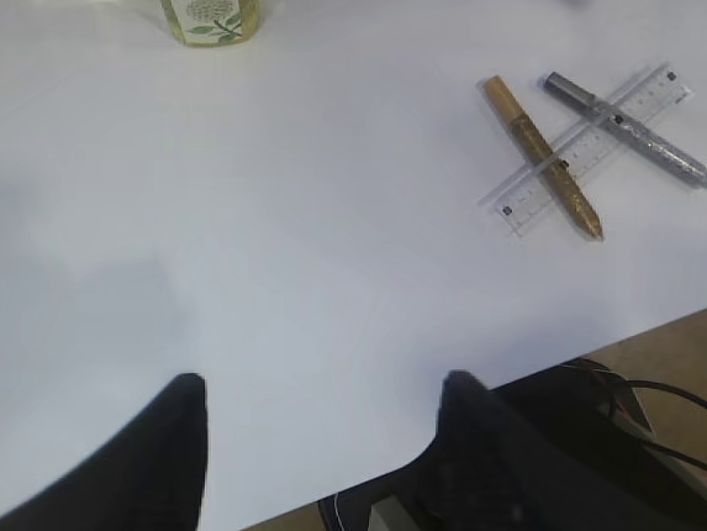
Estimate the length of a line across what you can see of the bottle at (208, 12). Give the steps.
Real size ≈ 6.0 cm
Endpoints: (165, 12), (258, 12)
Size in the image = 258 - 165 = 93 px
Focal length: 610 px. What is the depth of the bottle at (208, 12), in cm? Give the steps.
Distance = focal length * real size / size in the image = 610 * 6.0 / 93 = 39.4 cm
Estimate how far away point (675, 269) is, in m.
0.403
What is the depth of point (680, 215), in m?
0.410
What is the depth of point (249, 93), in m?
0.412
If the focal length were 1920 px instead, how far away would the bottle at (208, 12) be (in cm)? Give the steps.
Distance = focal length * real size / size in the image = 1920 * 6.0 / 93 = 123.9 cm
